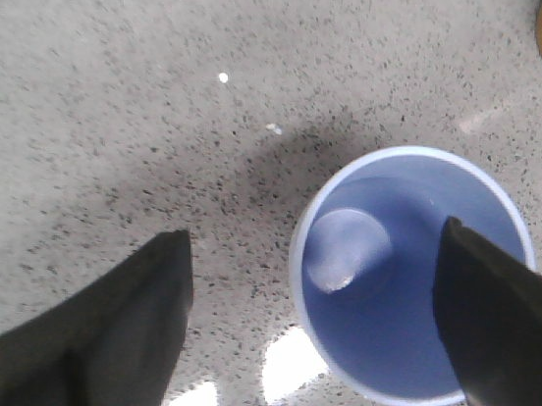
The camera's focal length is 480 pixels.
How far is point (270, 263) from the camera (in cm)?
24.4
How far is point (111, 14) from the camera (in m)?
0.254
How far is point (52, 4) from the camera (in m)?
0.250
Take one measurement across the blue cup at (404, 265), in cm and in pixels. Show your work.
True span ≈ 7.7 cm
Edges: (342, 379), (463, 159)
Apparent span = √((463 - 342)² + (379 - 159)²) = 251 px
